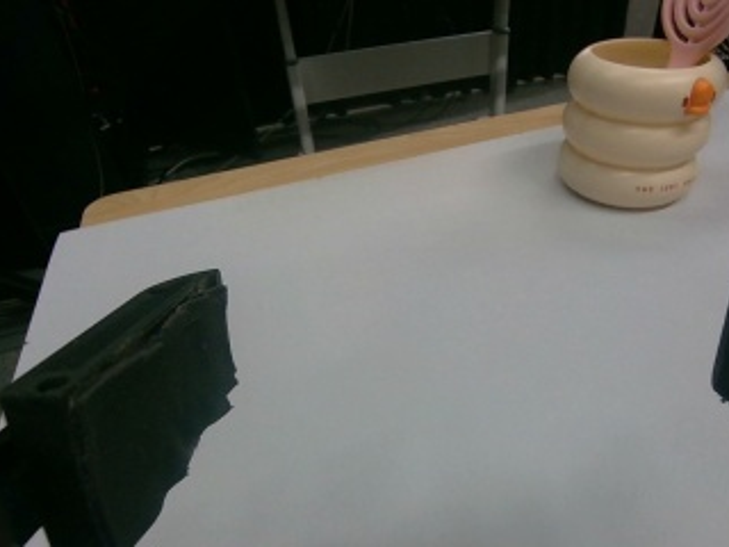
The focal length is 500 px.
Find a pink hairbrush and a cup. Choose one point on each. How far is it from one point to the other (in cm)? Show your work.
Pink hairbrush: at (709, 26), depth ≈ 31.0 cm
Cup: at (639, 108), depth ≈ 31.0 cm
Offset in the image plane ≈ 6.9 cm
Depth offset = 31.0 - 31.0 = 0.0 cm
Distance = sqrt(offset in the image plane^2 + depth offset^2) = sqrt(6.9^2 + 0.0^2) = 6.9 cm
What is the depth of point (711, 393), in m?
0.23
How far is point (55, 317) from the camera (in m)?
0.29
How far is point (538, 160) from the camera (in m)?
0.43
